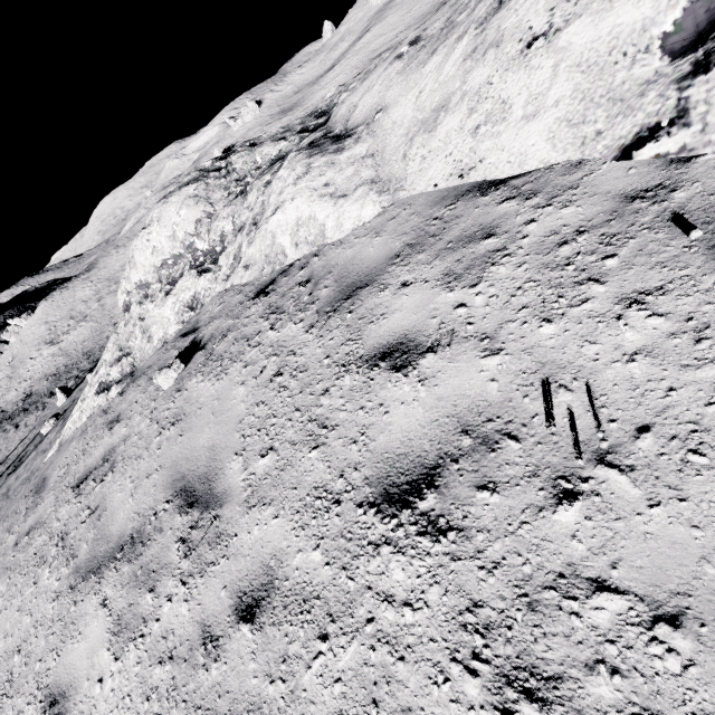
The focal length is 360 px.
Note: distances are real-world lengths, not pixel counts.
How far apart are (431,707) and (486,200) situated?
138 inches

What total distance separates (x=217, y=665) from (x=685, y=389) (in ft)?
10.3

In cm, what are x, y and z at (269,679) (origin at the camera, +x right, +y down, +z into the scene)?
(-51, 188, 208)

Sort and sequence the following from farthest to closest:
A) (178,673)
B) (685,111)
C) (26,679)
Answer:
(26,679), (178,673), (685,111)

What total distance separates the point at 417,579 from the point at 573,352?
4.97ft

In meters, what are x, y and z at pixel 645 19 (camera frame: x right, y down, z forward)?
(2.15, -2.52, 2.67)

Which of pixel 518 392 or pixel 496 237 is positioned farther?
pixel 496 237

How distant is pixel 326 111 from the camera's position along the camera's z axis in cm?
871

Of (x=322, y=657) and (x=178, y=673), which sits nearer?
(x=322, y=657)

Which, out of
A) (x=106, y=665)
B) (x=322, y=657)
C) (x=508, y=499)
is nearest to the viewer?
(x=508, y=499)

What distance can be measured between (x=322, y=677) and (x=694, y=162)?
3.71 metres

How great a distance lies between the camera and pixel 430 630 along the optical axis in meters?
1.74

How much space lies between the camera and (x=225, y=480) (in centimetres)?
331

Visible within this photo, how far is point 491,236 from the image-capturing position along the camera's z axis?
2924 millimetres

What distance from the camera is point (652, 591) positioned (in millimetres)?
1375

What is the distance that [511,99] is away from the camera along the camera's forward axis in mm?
3430

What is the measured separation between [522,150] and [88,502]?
22.0 feet

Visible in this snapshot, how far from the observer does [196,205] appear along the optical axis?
8.02m

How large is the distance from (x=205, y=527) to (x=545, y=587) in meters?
2.71

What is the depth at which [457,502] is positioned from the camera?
78.0 inches

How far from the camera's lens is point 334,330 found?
3.54m

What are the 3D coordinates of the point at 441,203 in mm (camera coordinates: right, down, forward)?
(859, -1565, 3643)

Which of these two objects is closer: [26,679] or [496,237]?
[496,237]
